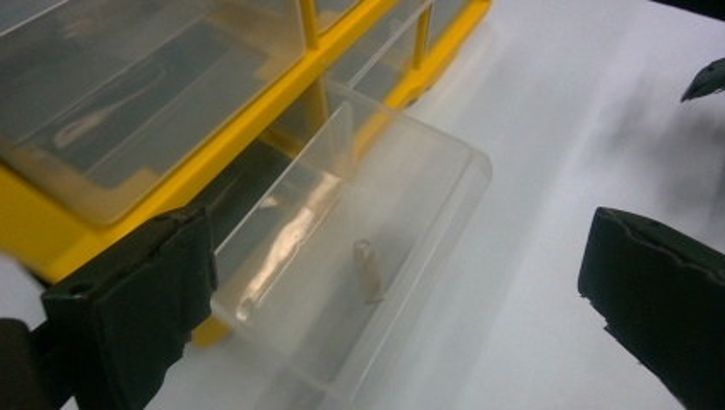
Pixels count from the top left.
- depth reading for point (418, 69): 30.5cm
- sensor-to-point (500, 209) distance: 26.8cm
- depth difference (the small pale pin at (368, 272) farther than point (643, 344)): 17.3cm
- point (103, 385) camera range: 5.6cm
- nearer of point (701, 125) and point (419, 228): point (419, 228)
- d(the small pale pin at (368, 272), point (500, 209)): 10.7cm
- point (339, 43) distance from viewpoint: 18.3cm
